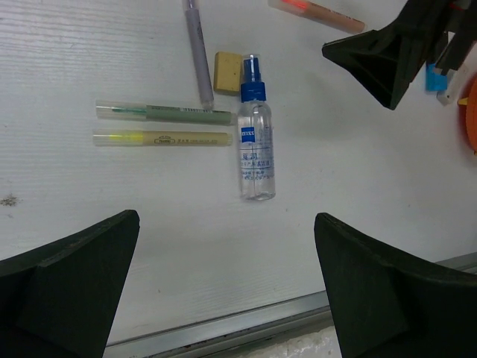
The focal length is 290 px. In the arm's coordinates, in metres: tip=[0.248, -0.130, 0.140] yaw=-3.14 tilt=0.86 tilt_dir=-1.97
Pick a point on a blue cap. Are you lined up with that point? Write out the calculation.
Blue cap: pixel (252, 89)
Going straight down, the gripper lands at: (172, 187)
Error right in the picture: about 0.067 m
Error up in the picture: about 0.087 m
Picture right, in the arm's axes = (cos(yaw), sin(yaw)) = (cos(-3.14), sin(-3.14)) = (-1.000, -0.002)
Picture up, in the arm's axes = (-sin(yaw), cos(yaw)) = (0.002, -1.000)
Move = error right * picture right + error up * picture up = 0.067 * (-1.000, -0.002) + 0.087 * (0.002, -1.000) = (-0.067, -0.087) m
Goal = tip + move = (0.248, -0.130) + (-0.067, -0.087) = (0.181, -0.217) m
Distance to move = sqrt((-0.067)^2 + (-0.087)^2) = 0.110 m
Lined up (within 0.02 m)? 0.110 >= 0.02, so no
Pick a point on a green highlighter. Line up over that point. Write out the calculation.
Green highlighter: pixel (106, 110)
Going straight down, the gripper lands at: (172, 187)
Error right in the picture: about -0.052 m
Error up in the picture: about 0.066 m
Picture right, in the arm's axes = (cos(yaw), sin(yaw)) = (cos(-3.14), sin(-3.14)) = (-1.000, -0.002)
Picture up, in the arm's axes = (-sin(yaw), cos(yaw)) = (0.002, -1.000)
Move = error right * picture right + error up * picture up = -0.052 * (-1.000, -0.002) + 0.066 * (0.002, -1.000) = (0.052, -0.066) m
Goal = tip + move = (0.248, -0.130) + (0.052, -0.066) = (0.300, -0.196) m
Distance to move = sqrt(0.052^2 + (-0.066)^2) = 0.084 m
Lined up already (within 0.02 m)? 0.084 >= 0.02, so no
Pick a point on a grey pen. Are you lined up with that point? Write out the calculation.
Grey pen: pixel (197, 33)
Going straight down, the gripper lands at: (172, 187)
Error right in the picture: about 0.021 m
Error up in the picture: about 0.132 m
Picture right, in the arm's axes = (cos(yaw), sin(yaw)) = (cos(-3.14), sin(-3.14)) = (-1.000, -0.002)
Picture up, in the arm's axes = (-sin(yaw), cos(yaw)) = (0.002, -1.000)
Move = error right * picture right + error up * picture up = 0.021 * (-1.000, -0.002) + 0.132 * (0.002, -1.000) = (-0.021, -0.132) m
Goal = tip + move = (0.248, -0.130) + (-0.021, -0.132) = (0.227, -0.262) m
Distance to move = sqrt((-0.021)^2 + (-0.132)^2) = 0.134 m
Lined up (within 0.02 m)? 0.134 >= 0.02, so no
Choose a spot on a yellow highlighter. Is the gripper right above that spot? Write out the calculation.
Yellow highlighter: pixel (103, 138)
Going straight down, the gripper lands at: (172, 187)
Error right in the picture: about -0.056 m
Error up in the picture: about 0.043 m
Picture right, in the arm's axes = (cos(yaw), sin(yaw)) = (cos(-3.14), sin(-3.14)) = (-1.000, -0.002)
Picture up, in the arm's axes = (-sin(yaw), cos(yaw)) = (0.002, -1.000)
Move = error right * picture right + error up * picture up = -0.056 * (-1.000, -0.002) + 0.043 * (0.002, -1.000) = (0.056, -0.043) m
Goal = tip + move = (0.248, -0.130) + (0.056, -0.043) = (0.304, -0.173) m
Distance to move = sqrt(0.056^2 + (-0.043)^2) = 0.071 m
Lined up (within 0.02 m)? 0.071 >= 0.02, so no
